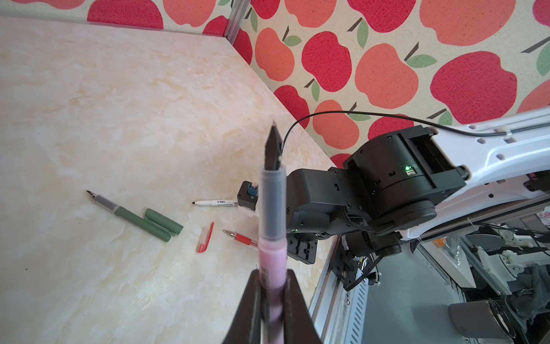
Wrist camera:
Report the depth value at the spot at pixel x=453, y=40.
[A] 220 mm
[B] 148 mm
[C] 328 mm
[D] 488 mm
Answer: D
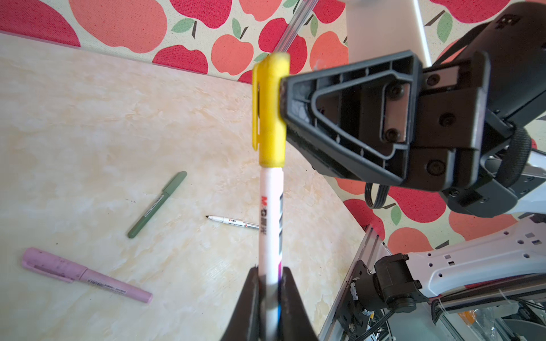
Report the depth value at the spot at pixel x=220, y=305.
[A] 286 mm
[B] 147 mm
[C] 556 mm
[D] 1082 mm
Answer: A
